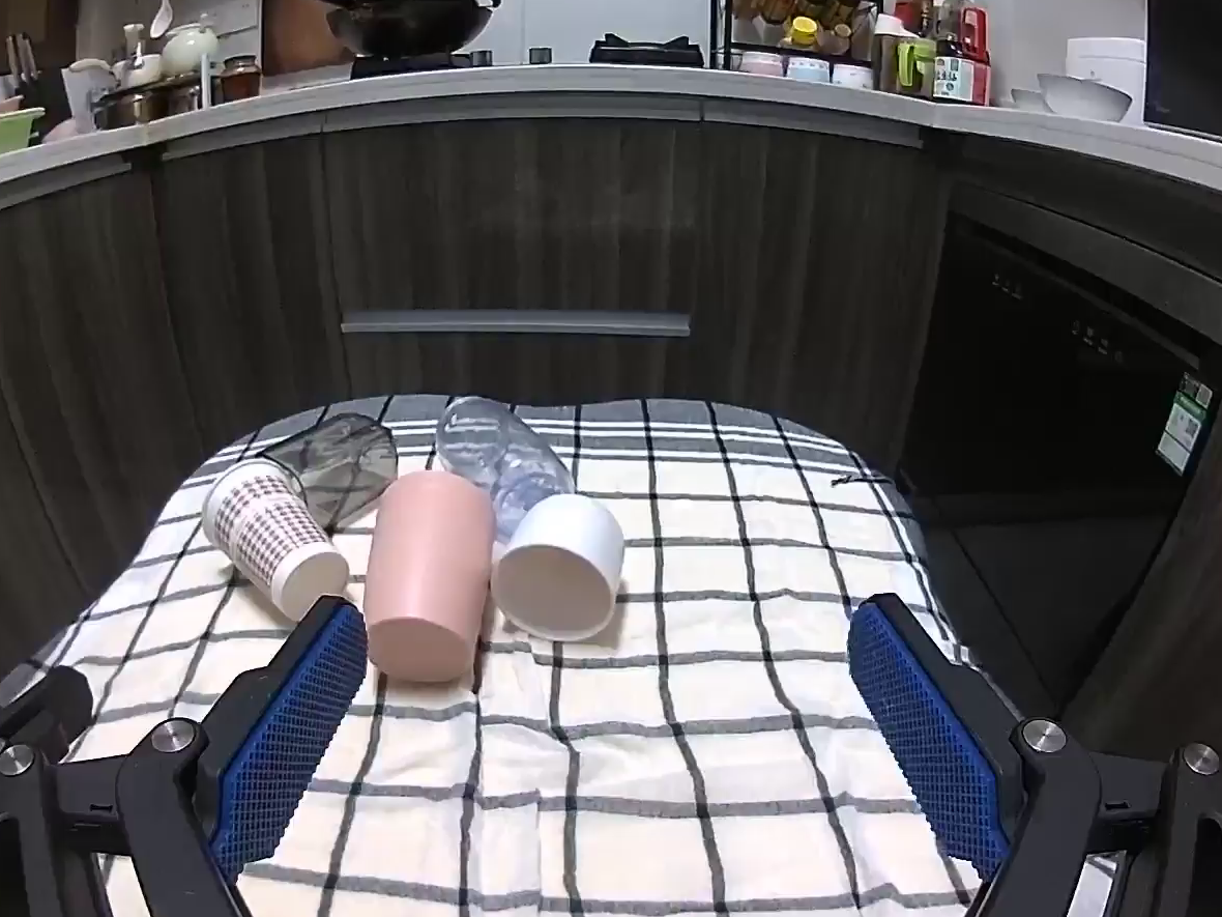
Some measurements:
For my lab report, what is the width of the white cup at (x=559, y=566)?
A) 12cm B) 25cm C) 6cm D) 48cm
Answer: C
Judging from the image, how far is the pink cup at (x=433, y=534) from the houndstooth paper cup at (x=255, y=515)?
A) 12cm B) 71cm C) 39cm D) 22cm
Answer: A
